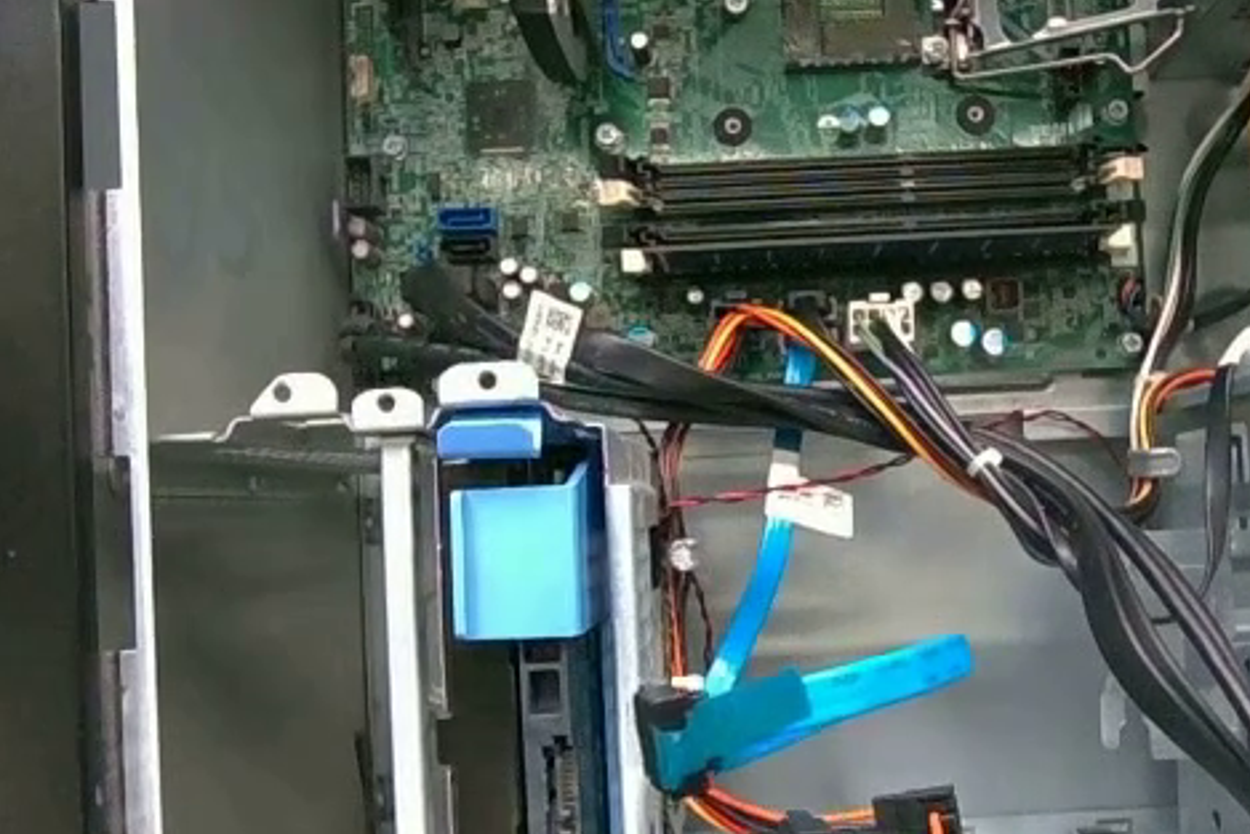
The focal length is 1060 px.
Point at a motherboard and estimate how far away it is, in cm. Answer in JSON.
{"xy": [664, 89], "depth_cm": 32.4}
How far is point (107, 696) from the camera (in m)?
0.171
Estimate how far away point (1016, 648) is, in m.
0.339
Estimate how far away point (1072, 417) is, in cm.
32.9
